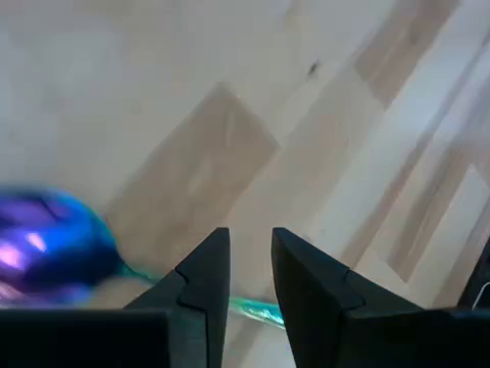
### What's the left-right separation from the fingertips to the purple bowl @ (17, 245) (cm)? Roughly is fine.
8 centimetres left, approximately.

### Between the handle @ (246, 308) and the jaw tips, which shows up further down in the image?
The handle @ (246, 308) is further down in the image.

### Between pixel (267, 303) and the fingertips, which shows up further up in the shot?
In the shot, the fingertips appear further up.

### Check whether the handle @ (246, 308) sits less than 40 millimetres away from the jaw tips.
no

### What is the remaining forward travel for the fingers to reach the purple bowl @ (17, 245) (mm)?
About 7 millimetres, forward only.

